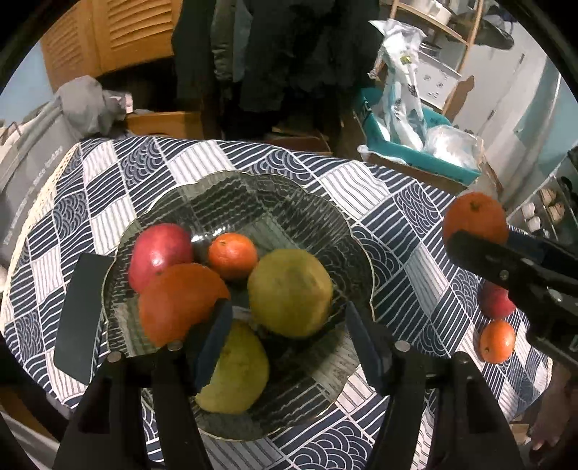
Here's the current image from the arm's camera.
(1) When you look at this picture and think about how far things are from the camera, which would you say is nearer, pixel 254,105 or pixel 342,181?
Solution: Pixel 342,181.
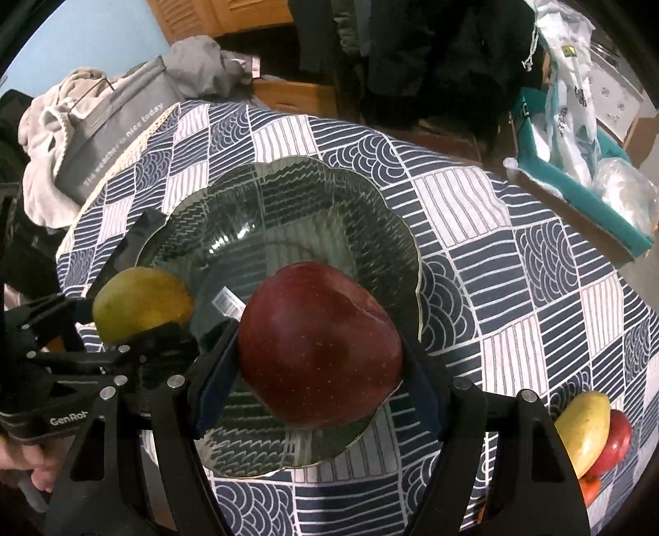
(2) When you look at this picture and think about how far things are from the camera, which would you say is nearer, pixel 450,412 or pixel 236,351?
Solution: Pixel 450,412.
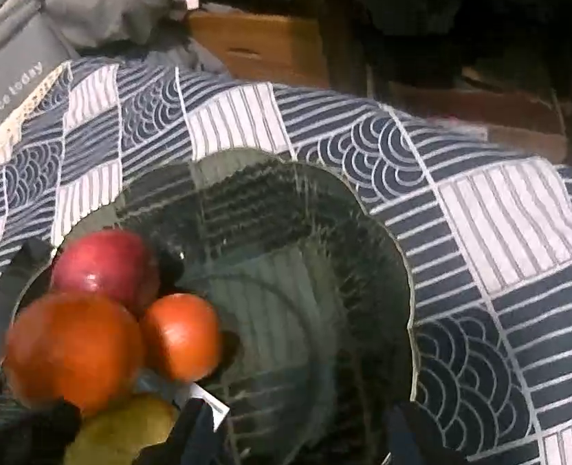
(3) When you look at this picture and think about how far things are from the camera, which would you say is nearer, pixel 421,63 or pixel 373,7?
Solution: Pixel 373,7.
